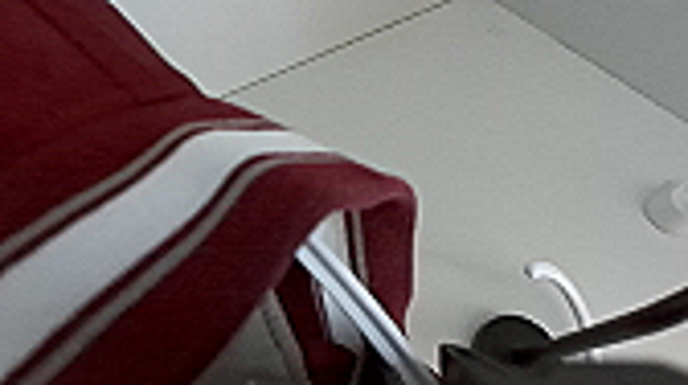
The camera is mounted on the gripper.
Question: Is the distance from the camera to the spot at <501, 215> greater than the distance to the spot at <620, 47>? Write 1 for yes and 0 for no.
Answer: 0

Question: Distance of the spot at <313, 71> from camera < 41 centimetres? Write 1 for yes and 0 for no.
Answer: 1

Question: Report the depth value at the spot at <681, 260>. A rough figure will do.
Answer: About 21 centimetres

